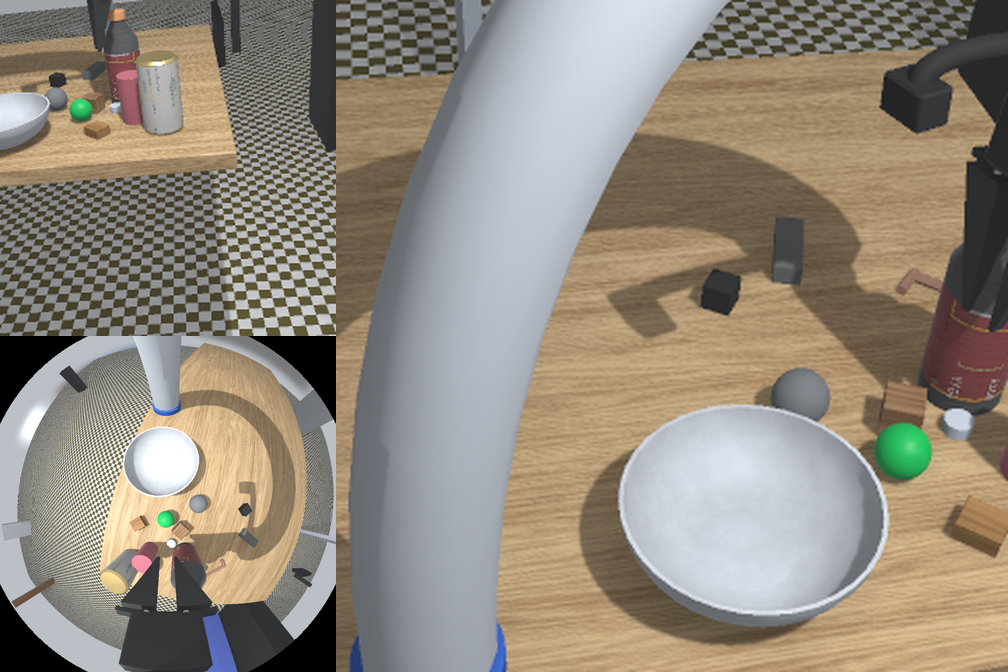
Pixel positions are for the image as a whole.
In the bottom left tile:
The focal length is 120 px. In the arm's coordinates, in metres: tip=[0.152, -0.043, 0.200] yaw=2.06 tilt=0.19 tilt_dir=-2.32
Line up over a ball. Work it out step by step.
Ball: pixel (165, 519)
Where the gripper would land: (170, 537)
Gap right in the picture ≈ -0.007 m
Gap up in the picture ≈ 0.053 m
Picture right, in the arm's axes = (cos(yaw), sin(yaw)) = (cos(2.06), sin(2.06)) = (-0.470, 0.883)
Picture up, in the arm's axes = (-sin(yaw), cos(yaw)) = (-0.883, -0.470)
Move = gap right × picture right + gap up × picture up = -0.007 × (-0.470, 0.883) + 0.053 × (-0.883, -0.470) = (-0.044, -0.031) m
Target = tip + move = (0.152, -0.043) + (-0.044, -0.031) = (0.108, -0.074) m
Distance to move = √((-0.044)² + (-0.031)²) = 0.054 m
Lined up before moving (within 0.02 m)? 0.054 ≥ 0.02, so no
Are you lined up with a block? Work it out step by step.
Block: pixel (180, 530)
Where the gripper would land: (170, 537)
Gap right in the picture ≈ 0.026 m
Gap up in the picture ≈ 0.025 m
Picture right, in the arm's axes = (cos(yaw), sin(yaw)) = (cos(2.06), sin(2.06)) = (-0.470, 0.883)
Picture up, in the arm's axes = (-sin(yaw), cos(yaw)) = (-0.883, -0.470)
Move = gap right × picture right + gap up × picture up = 0.026 × (-0.470, 0.883) + 0.025 × (-0.883, -0.470) = (-0.034, 0.011) m
Target = tip + move = (0.152, -0.043) + (-0.034, 0.011) = (0.118, -0.032) m
Distance to move = √((-0.034)² + 0.011²) = 0.036 m
Lined up (within 0.02 m)? 0.036 ≥ 0.02, so no
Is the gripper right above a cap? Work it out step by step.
Cap: pixel (171, 543)
Where the gripper would land: (170, 537)
Gap right in the picture ≈ 0.003 m
Gap up in the picture ≈ -0.013 m
Picture right, in the arm's axes = (cos(yaw), sin(yaw)) = (cos(2.06), sin(2.06)) = (-0.470, 0.883)
Picture up, in the arm's axes = (-sin(yaw), cos(yaw)) = (-0.883, -0.470)
Move = gap right × picture right + gap up × picture up = 0.003 × (-0.470, 0.883) + (-0.013) × (-0.883, -0.470) = (0.010, 0.009) m
Target = tip + move = (0.152, -0.043) + (0.010, 0.009) = (0.162, -0.034) m
Distance to move = √(0.010² + 0.009²) = 0.013 m
Lined up (within 0.02 m)? 0.013 < 0.02, so yes
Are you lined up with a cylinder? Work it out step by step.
Cylinder: pixel (145, 557)
Where the gripper would land: (170, 537)
Gap right in the picture ≈ -0.045 m
Gap up in the picture ≈ -0.018 m
Picture right, in the arm's axes = (cos(yaw), sin(yaw)) = (cos(2.06), sin(2.06)) = (-0.470, 0.883)
Picture up, in the arm's axes = (-sin(yaw), cos(yaw)) = (-0.883, -0.470)
Move = gap right × picture right + gap up × picture up = -0.045 × (-0.470, 0.883) + (-0.018) × (-0.883, -0.470) = (0.037, -0.031) m
Target = tip + move = (0.152, -0.043) + (0.037, -0.031) = (0.189, -0.074) m
Distance to move = √(0.037² + (-0.031)²) = 0.048 m
Lined up (within 0.02 m)? 0.048 ≥ 0.02, so no
